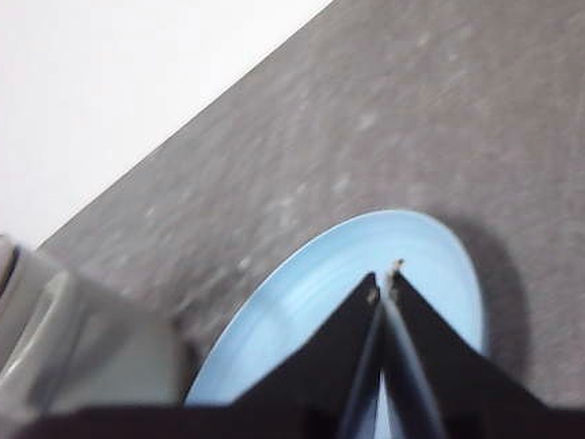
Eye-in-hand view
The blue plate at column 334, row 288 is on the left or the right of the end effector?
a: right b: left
b: left
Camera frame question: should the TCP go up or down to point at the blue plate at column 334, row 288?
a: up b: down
b: down
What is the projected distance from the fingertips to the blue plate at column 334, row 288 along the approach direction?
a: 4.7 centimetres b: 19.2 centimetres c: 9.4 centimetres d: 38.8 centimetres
b: 19.2 centimetres
